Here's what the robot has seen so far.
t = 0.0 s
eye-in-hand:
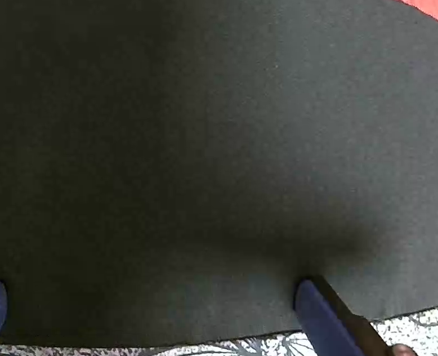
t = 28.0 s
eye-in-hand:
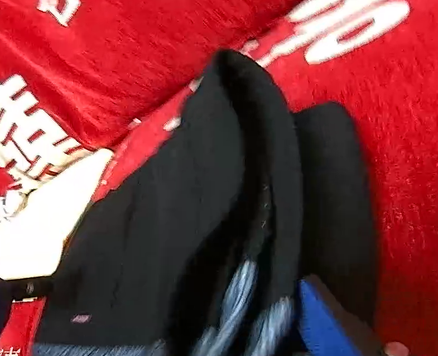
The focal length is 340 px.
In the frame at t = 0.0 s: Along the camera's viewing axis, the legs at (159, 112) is 11 centimeters out.
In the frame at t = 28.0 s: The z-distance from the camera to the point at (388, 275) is 16 centimeters.
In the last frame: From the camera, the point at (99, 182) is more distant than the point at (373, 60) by 36 centimeters.
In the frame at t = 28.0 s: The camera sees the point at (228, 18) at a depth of 44 centimeters.
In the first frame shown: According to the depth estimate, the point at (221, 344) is 12 centimeters from the camera.
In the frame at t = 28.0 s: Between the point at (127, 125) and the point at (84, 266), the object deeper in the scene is the point at (127, 125).
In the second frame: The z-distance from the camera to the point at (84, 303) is 22 centimeters.
